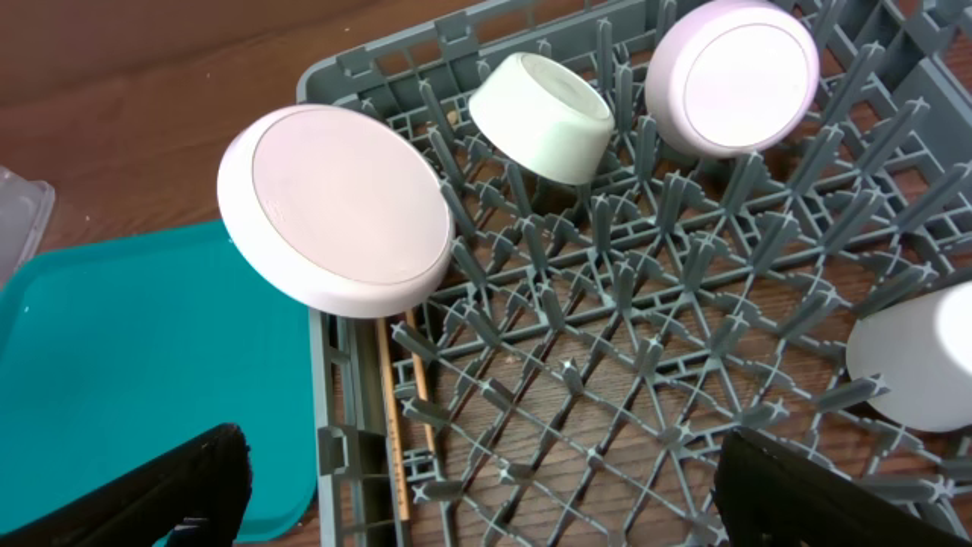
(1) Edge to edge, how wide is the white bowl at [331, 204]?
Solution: Approximately 6.8 inches.
